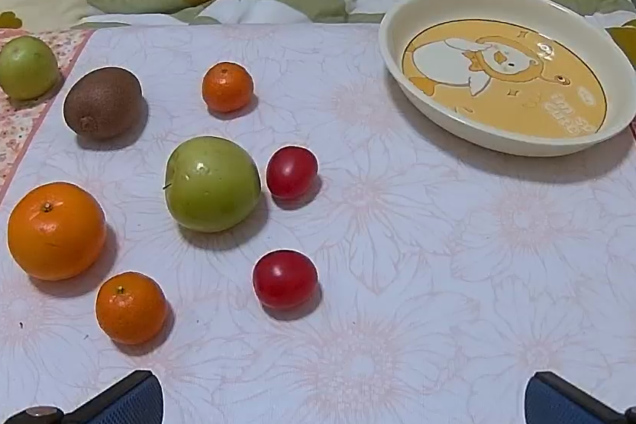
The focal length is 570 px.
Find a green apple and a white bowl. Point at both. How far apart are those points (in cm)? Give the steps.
Green apple: pixel (210, 186), depth: about 30.0 cm
White bowl: pixel (443, 4), depth: about 44.6 cm
Offset across the image: about 23.3 cm
Depth offset = 44.6 - 30.0 = 14.6 cm
Total distance = sqrt(offset across the image^2 + depth offset^2) = sqrt(23.3^2 + 14.6^2) = 27.5 cm
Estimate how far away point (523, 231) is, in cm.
33.8
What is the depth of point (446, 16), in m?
0.451
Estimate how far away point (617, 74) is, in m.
0.401
